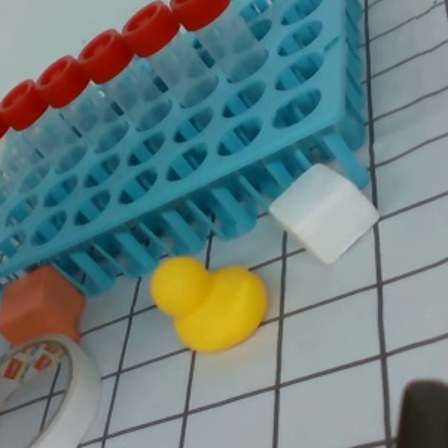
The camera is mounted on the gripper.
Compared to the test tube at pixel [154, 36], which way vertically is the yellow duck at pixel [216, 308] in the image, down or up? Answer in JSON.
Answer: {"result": "down"}
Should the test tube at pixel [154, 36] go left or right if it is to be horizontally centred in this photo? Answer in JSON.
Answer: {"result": "right"}
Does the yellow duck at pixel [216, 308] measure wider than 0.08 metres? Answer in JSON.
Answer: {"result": false}
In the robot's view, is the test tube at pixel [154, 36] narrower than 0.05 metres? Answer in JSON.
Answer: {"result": true}
